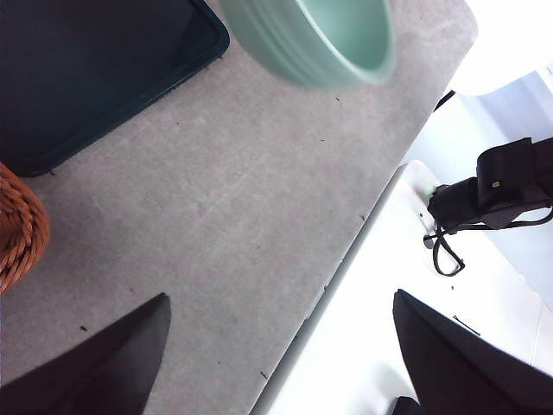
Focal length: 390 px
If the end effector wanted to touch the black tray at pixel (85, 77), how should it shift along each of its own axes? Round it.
left 17 cm, up 6 cm and forward 25 cm

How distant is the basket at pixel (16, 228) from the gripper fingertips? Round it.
around 20 cm

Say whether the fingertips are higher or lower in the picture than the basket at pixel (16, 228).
lower

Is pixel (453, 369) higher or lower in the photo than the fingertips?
lower

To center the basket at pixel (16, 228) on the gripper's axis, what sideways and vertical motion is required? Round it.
left 16 cm and down 3 cm

